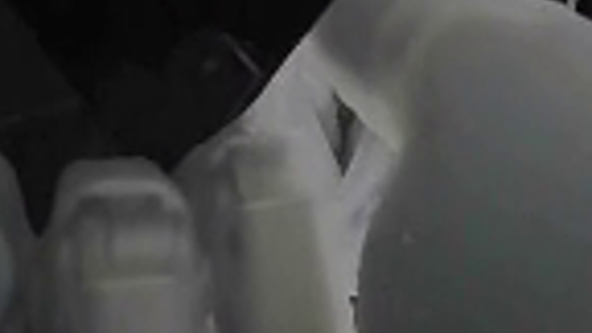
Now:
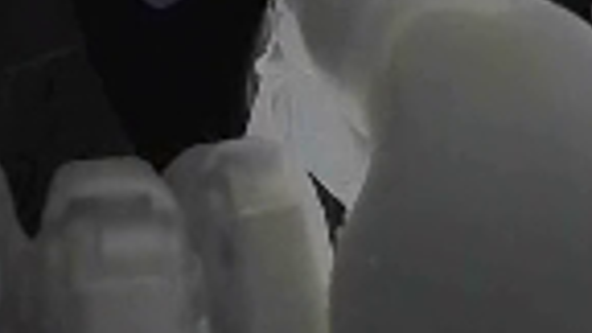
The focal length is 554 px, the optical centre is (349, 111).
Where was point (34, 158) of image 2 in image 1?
out of view
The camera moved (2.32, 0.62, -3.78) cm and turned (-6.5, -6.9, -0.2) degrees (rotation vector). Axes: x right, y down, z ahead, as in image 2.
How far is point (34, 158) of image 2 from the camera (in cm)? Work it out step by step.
In image 1: out of view, so can't triangulate
Depth by eye ≈ 60.0 cm
